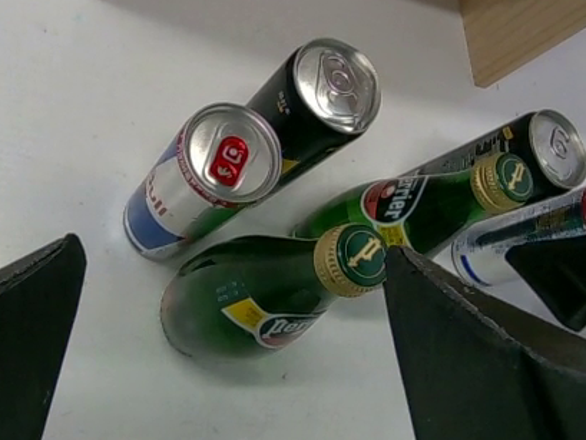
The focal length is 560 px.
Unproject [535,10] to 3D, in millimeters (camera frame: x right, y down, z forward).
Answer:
(221, -191, 515)

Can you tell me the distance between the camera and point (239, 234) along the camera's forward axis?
15.89 inches

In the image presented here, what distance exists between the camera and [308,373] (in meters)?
0.402

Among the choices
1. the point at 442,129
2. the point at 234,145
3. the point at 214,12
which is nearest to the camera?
the point at 234,145

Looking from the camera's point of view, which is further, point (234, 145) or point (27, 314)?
point (234, 145)

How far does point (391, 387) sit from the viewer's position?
43.2 cm

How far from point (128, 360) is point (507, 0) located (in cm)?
47.3

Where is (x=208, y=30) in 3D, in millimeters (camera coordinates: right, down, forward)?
(-68, -151, 437)

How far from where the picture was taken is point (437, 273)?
124mm

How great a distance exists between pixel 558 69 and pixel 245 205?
0.529 m

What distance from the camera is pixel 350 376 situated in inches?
16.41

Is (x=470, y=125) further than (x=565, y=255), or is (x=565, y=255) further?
(x=470, y=125)

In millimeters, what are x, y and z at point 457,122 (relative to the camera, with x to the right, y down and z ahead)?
(157, -94, 545)

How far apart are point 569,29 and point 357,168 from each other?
22.2 centimetres

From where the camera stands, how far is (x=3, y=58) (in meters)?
0.354

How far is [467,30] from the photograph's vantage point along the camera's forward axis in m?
0.584

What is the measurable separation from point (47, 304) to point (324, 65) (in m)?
0.207

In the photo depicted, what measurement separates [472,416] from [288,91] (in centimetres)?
21.5

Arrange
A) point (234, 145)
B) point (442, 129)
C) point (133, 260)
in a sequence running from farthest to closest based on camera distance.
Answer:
point (442, 129)
point (133, 260)
point (234, 145)

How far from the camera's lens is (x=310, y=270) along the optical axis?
0.235 meters

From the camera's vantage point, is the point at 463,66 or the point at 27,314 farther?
the point at 463,66

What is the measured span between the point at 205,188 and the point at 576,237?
270 millimetres

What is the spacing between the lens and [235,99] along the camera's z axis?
0.432 meters
